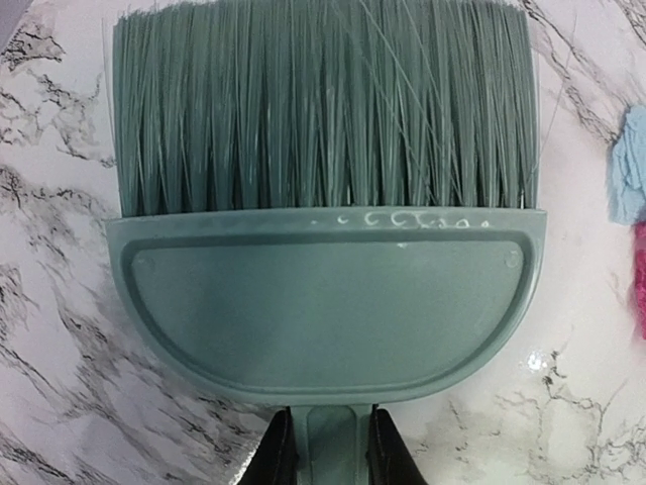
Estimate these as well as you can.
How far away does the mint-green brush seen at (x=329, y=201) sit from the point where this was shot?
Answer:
The mint-green brush seen at (x=329, y=201) sits 3.1 in from the camera.
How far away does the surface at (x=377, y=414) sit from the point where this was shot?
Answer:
The surface at (x=377, y=414) sits 3.3 in from the camera.
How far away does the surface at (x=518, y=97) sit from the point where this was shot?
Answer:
The surface at (x=518, y=97) sits 3.0 in from the camera.
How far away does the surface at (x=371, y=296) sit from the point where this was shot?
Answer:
The surface at (x=371, y=296) sits 3.2 in from the camera.
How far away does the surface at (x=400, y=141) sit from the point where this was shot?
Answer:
The surface at (x=400, y=141) sits 3.0 in from the camera.
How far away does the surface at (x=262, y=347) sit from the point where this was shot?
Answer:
The surface at (x=262, y=347) sits 3.2 in from the camera.
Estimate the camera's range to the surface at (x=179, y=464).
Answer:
The depth of the surface at (x=179, y=464) is 3.8 in.
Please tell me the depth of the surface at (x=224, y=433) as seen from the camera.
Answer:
The camera is separated from the surface at (x=224, y=433) by 3.8 in.
